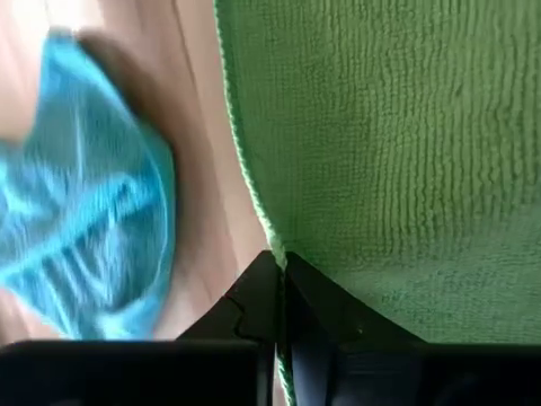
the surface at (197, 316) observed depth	20 cm
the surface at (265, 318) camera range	7 cm
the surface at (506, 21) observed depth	10 cm
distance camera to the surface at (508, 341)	12 cm
